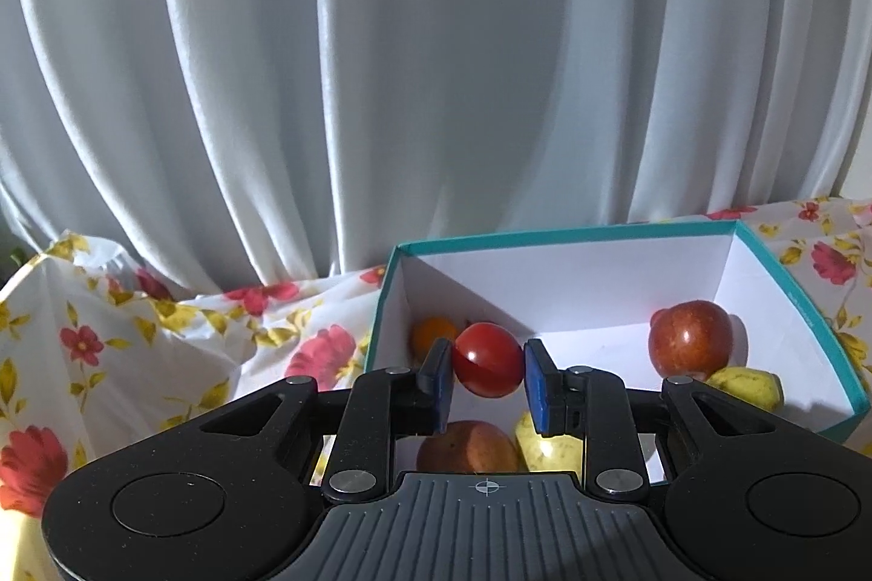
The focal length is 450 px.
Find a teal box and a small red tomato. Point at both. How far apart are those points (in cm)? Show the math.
Teal box: at (803, 320), depth ~ 25.2 cm
Small red tomato: at (488, 367), depth ~ 12.9 cm
Gap in the image plane ~ 22.0 cm
Depth gap = 25.2 - 12.9 = 12.3 cm
Straight-line distance = sqrt(gap in the image plane**2 + depth gap**2) = sqrt(22.0**2 + 12.3**2) = 25.2 cm
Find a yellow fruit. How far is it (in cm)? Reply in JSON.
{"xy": [746, 387], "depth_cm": 26.0}
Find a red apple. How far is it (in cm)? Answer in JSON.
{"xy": [690, 338], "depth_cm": 30.1}
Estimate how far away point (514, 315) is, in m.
0.386
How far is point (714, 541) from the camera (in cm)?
4.5
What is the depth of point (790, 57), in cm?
43.1
